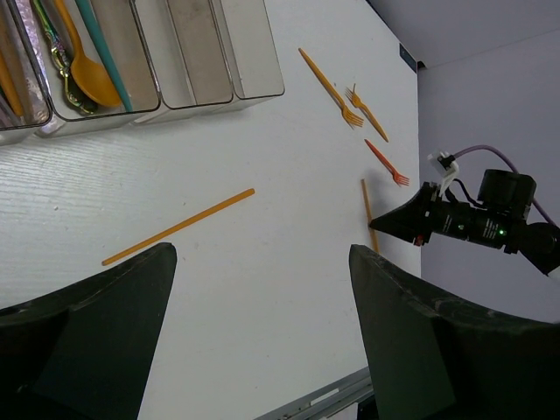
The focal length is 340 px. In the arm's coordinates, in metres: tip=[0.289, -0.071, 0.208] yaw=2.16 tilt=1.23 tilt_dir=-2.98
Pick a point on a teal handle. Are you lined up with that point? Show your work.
Teal handle: pixel (88, 17)
Where the gripper would land if it went straight down: (86, 255)
Error right in the picture ≈ -0.029 m
Error up in the picture ≈ 0.177 m
Picture right, in the arm's axes = (cos(yaw), sin(yaw)) = (cos(2.16), sin(2.16)) = (-0.556, 0.831)
Picture up, in the arm's axes = (-sin(yaw), cos(yaw)) = (-0.831, -0.556)
Move = error right · picture right + error up · picture up = -0.029 · (-0.556, 0.831) + 0.177 · (-0.831, -0.556) = (-0.131, -0.123) m
Goal = tip + move = (0.289, -0.071) + (-0.131, -0.123) = (0.158, -0.194) m
Length of the move = √((-0.131)² + (-0.123)²) = 0.180 m
Lined up (within 0.02 m)? 0.180 ≥ 0.02, so no
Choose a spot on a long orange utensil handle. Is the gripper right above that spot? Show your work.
Long orange utensil handle: pixel (230, 201)
Where the gripper would land if it went straight down: (86, 255)
Error right in the picture ≈ 0.148 m
Error up in the picture ≈ 0.065 m
Picture right, in the arm's axes = (cos(yaw), sin(yaw)) = (cos(2.16), sin(2.16)) = (-0.556, 0.831)
Picture up, in the arm's axes = (-sin(yaw), cos(yaw)) = (-0.831, -0.556)
Move = error right · picture right + error up · picture up = 0.148 · (-0.556, 0.831) + 0.065 · (-0.831, -0.556) = (-0.136, 0.087) m
Goal = tip + move = (0.289, -0.071) + (-0.136, 0.087) = (0.153, 0.016) m
Length of the move = √((-0.136)² + 0.087²) = 0.161 m
Lined up (within 0.02 m)? 0.161 ≥ 0.02, so no
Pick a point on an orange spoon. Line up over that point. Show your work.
Orange spoon: pixel (90, 74)
Where the gripper would land if it went straight down: (86, 255)
Error right in the picture ≈ -0.016 m
Error up in the picture ≈ 0.145 m
Picture right, in the arm's axes = (cos(yaw), sin(yaw)) = (cos(2.16), sin(2.16)) = (-0.556, 0.831)
Picture up, in the arm's axes = (-sin(yaw), cos(yaw)) = (-0.831, -0.556)
Move = error right · picture right + error up · picture up = -0.016 · (-0.556, 0.831) + 0.145 · (-0.831, -0.556) = (-0.112, -0.094) m
Goal = tip + move = (0.289, -0.071) + (-0.112, -0.094) = (0.177, -0.165) m
Length of the move = √((-0.112)² + (-0.094)²) = 0.146 m
Lined up before the move (within 0.02 m)? 0.146 ≥ 0.02, so no
